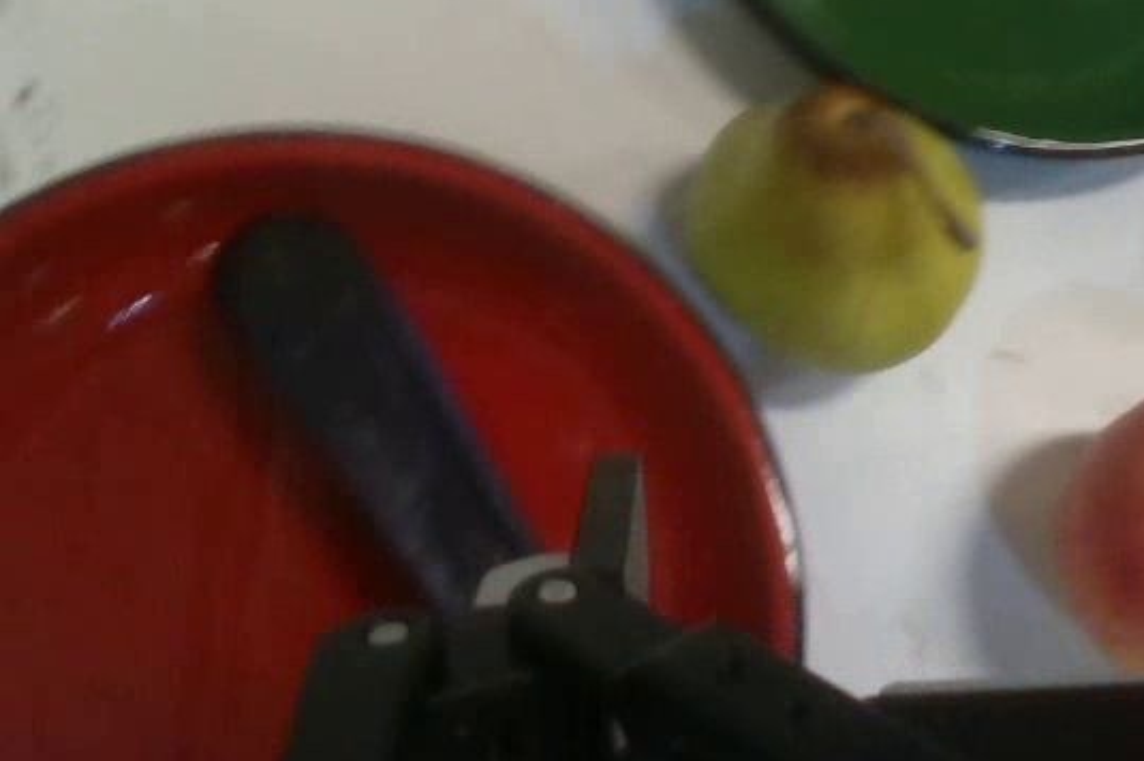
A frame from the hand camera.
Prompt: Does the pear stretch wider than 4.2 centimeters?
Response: yes

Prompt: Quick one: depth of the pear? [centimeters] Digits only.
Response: 30.1

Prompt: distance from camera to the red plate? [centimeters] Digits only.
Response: 32.9

